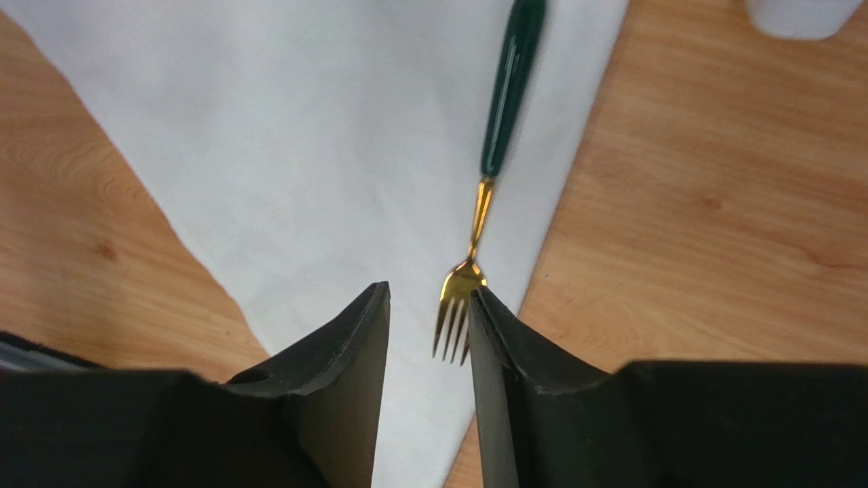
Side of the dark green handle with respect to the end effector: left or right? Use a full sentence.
Aligning the TCP with the dark green handle requires a shift to the right.
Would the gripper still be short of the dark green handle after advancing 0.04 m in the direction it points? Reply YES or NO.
YES
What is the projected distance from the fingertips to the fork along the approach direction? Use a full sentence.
In the gripper's forward direction, the gap from the tips to the fork measures 0.062 m.
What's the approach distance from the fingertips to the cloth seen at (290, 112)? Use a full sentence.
The approach-axis offset between the TCP and the cloth is 0.118 m.
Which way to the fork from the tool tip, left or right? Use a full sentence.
The fork is positioned to the gripper's right.
